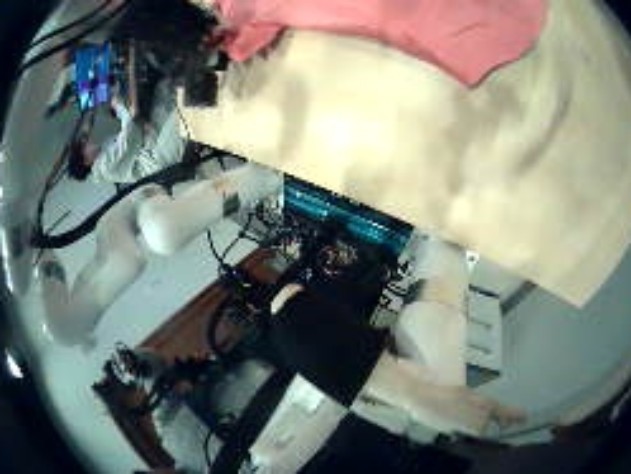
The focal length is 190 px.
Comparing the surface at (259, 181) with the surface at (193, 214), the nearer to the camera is the surface at (193, 214).
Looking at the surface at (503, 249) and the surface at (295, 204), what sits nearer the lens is the surface at (503, 249).
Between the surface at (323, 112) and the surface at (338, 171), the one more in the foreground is the surface at (323, 112).
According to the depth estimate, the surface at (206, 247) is 1.812 metres from the camera.
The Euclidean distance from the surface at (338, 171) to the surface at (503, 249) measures 0.305 metres.
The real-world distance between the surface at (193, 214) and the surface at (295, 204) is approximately 0.250 metres.
